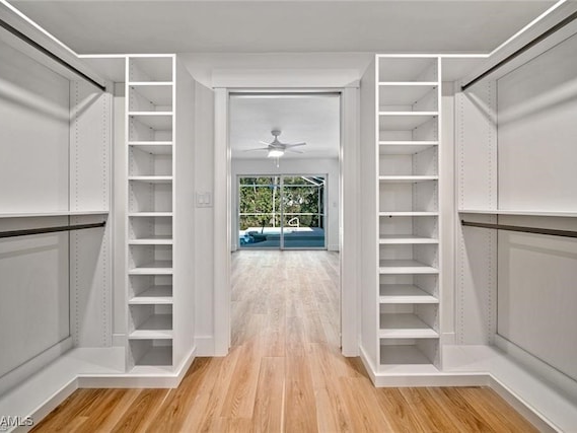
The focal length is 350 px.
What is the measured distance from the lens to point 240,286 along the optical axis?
5177mm

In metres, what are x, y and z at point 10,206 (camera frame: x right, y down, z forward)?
(-1.57, -0.06, 1.94)

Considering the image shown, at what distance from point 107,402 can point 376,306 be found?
1725 mm

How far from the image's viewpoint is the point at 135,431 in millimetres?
1769

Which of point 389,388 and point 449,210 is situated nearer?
point 389,388

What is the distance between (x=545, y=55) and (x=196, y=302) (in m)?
2.84

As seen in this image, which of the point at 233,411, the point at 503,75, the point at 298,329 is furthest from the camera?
the point at 298,329

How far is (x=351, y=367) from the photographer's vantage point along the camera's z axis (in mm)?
2476

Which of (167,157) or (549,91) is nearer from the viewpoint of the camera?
(549,91)

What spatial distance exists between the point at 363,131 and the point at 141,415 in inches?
91.2

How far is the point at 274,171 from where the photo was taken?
9.32 meters

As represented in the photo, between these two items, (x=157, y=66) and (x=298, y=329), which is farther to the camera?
(x=298, y=329)

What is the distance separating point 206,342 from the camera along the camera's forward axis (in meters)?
2.67

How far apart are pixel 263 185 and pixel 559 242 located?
7996 millimetres

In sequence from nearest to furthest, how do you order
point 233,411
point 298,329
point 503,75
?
point 233,411 < point 503,75 < point 298,329

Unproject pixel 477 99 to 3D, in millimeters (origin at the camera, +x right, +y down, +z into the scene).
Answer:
(1382, -854, 2533)

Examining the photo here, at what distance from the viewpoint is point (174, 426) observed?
1812 millimetres

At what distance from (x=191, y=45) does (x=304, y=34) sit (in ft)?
2.78

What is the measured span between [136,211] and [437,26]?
2345 millimetres

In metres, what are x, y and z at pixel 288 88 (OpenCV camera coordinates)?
(0.00, -1.00, 2.71)

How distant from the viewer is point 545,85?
6.82 feet

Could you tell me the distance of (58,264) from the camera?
2.37 m

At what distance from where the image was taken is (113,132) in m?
2.53
